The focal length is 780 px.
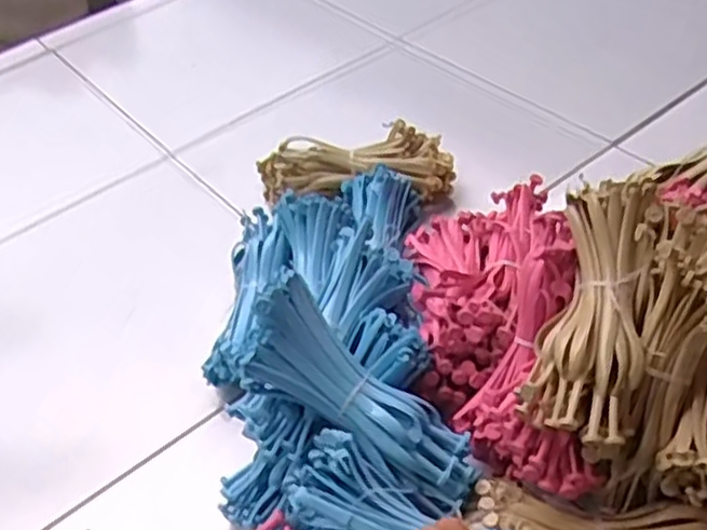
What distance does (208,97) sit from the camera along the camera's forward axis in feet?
5.088

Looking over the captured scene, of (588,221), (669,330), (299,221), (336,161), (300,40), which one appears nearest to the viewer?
(669,330)

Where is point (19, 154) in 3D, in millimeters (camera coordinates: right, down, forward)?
(-612, -202, 1437)

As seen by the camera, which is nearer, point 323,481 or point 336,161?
point 323,481

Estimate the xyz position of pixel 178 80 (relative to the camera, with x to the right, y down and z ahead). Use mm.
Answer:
(-340, -359, 1524)

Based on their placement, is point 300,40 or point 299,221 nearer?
point 299,221

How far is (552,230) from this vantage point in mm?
616

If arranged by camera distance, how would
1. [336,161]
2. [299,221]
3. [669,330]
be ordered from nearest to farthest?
[669,330] → [299,221] → [336,161]

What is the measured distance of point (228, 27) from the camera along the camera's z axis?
1.413 metres

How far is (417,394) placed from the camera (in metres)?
0.637

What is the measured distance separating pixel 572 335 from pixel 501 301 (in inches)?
4.33

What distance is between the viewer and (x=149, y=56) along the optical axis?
4.858 ft

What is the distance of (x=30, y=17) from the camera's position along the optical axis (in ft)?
4.596

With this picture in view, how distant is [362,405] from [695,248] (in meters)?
0.264

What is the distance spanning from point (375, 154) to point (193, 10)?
693 mm

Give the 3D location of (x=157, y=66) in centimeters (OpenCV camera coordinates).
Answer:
(-37.6, -38.0, 149.8)

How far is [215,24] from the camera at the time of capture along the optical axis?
141.3 centimetres

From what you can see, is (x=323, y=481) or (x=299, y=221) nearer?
(x=323, y=481)

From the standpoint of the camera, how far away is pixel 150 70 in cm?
150.2

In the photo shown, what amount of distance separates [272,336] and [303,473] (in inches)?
4.16

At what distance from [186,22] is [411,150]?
733 mm

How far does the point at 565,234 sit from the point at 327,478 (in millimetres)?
259

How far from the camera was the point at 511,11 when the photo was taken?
138.3 centimetres
